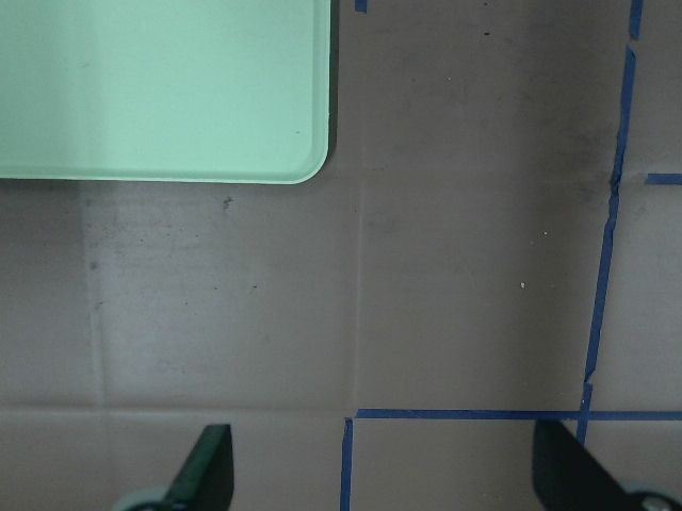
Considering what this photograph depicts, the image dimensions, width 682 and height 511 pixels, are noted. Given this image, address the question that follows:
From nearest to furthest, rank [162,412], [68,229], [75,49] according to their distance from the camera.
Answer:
[75,49]
[68,229]
[162,412]

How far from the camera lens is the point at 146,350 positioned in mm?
474

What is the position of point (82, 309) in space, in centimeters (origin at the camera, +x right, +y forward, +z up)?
(-24.4, 46.4, -4.9)

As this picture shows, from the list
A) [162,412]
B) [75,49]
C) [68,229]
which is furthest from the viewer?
[162,412]

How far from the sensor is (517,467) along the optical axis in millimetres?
508

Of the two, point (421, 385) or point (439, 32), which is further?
point (421, 385)

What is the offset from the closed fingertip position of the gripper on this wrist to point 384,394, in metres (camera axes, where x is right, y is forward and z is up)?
(0.029, 0.328, -0.078)

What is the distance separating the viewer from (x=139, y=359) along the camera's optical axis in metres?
0.476

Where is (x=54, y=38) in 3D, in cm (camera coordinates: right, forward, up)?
(-24.1, 41.2, 18.3)

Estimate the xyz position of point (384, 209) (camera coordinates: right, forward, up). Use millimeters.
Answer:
(38, 450, 44)

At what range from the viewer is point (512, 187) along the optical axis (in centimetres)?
44.8

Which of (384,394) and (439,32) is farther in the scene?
(384,394)

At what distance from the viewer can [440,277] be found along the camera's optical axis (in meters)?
0.464

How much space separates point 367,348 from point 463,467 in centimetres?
16.5

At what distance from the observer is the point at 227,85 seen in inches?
16.71

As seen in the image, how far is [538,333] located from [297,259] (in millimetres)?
242

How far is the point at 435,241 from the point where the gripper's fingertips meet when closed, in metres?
0.314

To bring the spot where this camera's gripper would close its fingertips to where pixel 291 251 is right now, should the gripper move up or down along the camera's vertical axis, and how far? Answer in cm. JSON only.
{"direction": "up", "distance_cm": 6.3}

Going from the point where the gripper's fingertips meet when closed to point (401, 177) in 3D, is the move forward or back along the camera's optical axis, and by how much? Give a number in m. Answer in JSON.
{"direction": "forward", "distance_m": 0.284}

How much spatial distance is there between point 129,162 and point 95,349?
18.3 centimetres

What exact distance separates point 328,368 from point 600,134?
1.079 ft

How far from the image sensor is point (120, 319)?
46.8 centimetres

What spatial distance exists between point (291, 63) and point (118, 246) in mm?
226

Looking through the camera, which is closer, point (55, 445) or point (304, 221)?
point (304, 221)

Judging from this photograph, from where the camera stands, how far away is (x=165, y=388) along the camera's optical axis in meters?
0.483

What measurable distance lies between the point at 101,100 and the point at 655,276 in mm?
527

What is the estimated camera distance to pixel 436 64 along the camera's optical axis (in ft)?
1.395
